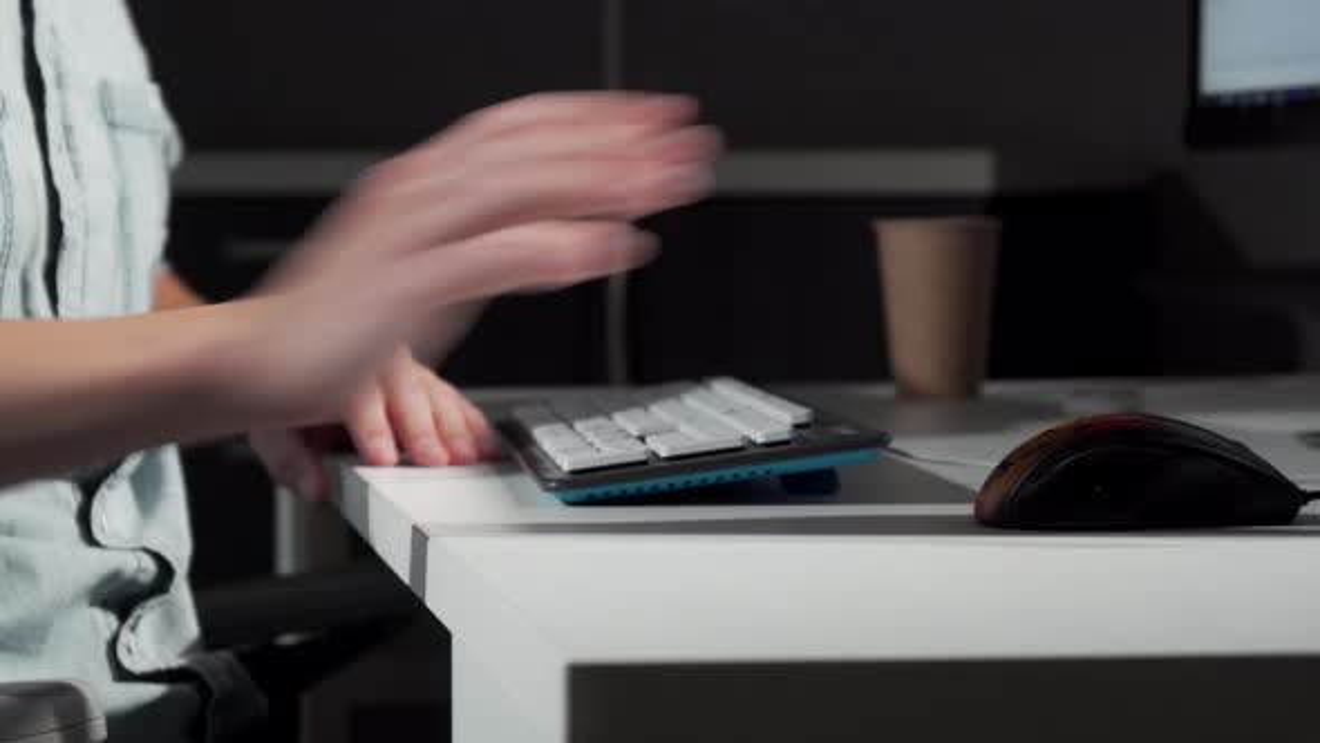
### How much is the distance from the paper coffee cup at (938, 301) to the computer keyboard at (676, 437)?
0.50 metres

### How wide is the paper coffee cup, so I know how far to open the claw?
0.07 metres

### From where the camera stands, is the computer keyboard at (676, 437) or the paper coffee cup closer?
the computer keyboard

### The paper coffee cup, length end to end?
0.11 metres

